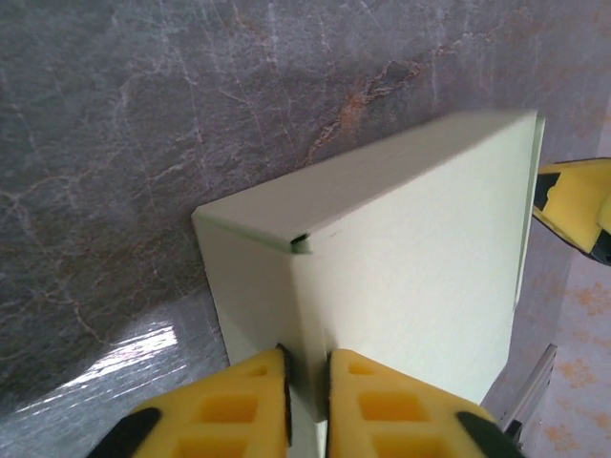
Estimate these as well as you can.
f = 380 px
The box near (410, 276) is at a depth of 109 millimeters.
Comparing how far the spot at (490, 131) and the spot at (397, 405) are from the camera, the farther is the spot at (490, 131).
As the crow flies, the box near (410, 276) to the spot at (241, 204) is 53 millimeters.
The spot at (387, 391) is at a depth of 70 millimeters.
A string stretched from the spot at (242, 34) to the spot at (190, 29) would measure 15 millimeters.
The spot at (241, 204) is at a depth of 99 millimeters.
